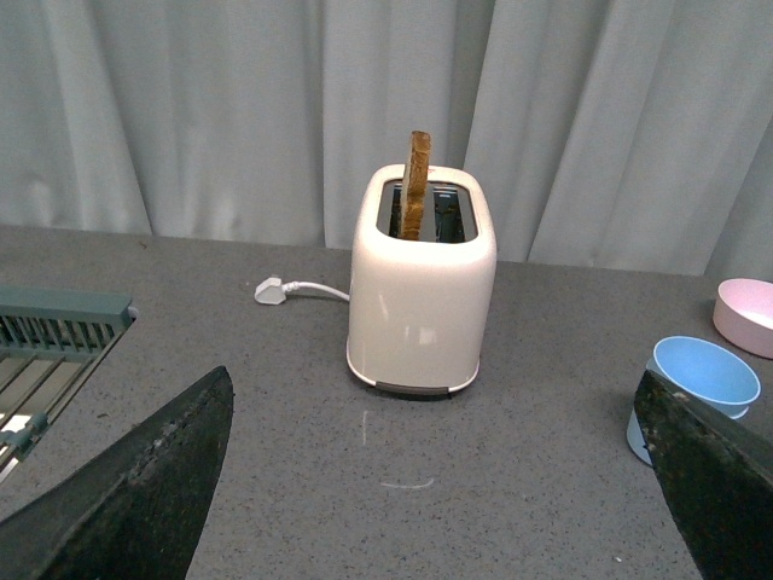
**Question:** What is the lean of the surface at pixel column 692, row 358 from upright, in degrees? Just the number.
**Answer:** 35

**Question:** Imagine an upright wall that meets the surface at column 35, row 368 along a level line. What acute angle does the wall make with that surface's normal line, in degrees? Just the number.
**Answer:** 7

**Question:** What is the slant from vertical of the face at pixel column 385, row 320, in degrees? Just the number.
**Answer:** 1

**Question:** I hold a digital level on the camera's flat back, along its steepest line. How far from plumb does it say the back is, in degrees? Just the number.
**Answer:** 33

